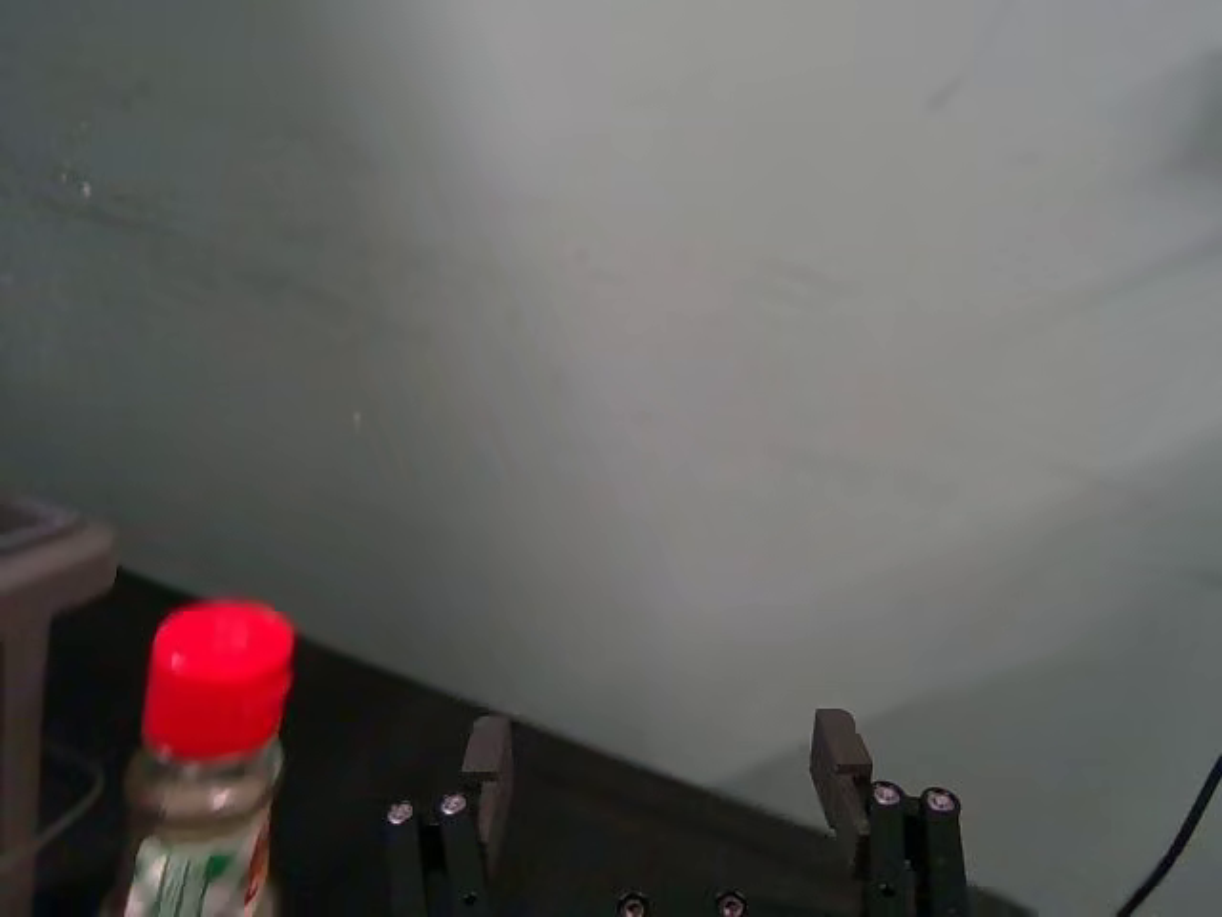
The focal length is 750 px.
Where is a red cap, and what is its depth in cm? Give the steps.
Position in the image: (218, 669)
Endpoints: (209, 758), (229, 600)
Apparent span = sqrt((229 - 209)^2 + (758 - 600)^2) = 159 px
Real span: about 3.6 cm
Depth = focal length * real span / apparent span = 750 * 3.6 / 159 = 17.0 cm
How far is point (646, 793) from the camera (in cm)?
39.9
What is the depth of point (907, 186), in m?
0.59
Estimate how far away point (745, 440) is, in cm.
66.5
